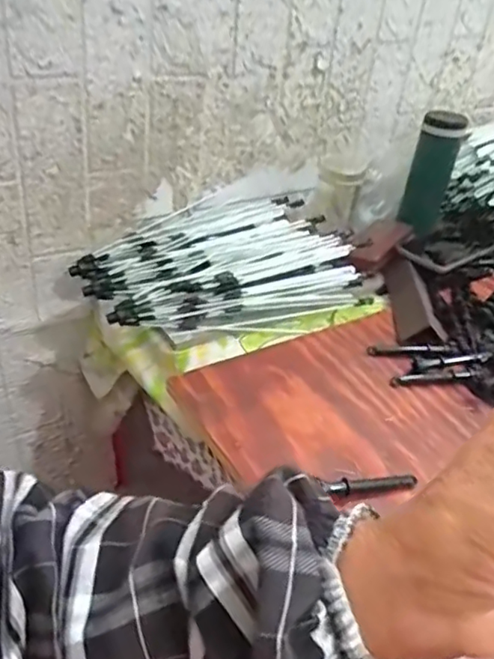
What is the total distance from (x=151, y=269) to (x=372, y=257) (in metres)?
0.309

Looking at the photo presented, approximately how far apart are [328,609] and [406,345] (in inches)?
18.79

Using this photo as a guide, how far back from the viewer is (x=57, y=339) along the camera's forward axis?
30.31 inches

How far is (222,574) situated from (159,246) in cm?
55.9

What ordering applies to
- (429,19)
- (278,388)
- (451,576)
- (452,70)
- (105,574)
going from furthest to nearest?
(452,70) → (429,19) → (278,388) → (105,574) → (451,576)

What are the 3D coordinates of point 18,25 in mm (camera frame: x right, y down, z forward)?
(-218, -289, 550)

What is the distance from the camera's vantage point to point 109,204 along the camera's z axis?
713 mm

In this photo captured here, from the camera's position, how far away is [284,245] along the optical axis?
0.752 metres

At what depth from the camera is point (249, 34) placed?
27.13 inches

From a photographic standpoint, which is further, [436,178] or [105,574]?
[436,178]

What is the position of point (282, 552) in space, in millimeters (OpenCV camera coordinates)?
(12, 78, 195)

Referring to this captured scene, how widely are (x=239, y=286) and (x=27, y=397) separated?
1.180ft

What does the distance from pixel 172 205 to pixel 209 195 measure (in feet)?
0.187

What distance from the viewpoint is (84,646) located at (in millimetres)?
212

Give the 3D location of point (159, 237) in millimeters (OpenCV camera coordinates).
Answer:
(-113, -117, 729)

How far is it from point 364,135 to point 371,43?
0.411 feet

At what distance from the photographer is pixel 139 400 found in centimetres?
76.4

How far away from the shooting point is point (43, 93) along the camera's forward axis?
59.8cm

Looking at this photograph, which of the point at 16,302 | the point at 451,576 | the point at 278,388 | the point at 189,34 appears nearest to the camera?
the point at 451,576

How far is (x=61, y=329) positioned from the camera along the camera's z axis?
2.510ft

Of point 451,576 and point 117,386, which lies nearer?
point 451,576

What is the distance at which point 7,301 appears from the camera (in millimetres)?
704

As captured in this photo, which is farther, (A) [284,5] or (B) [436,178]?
(B) [436,178]
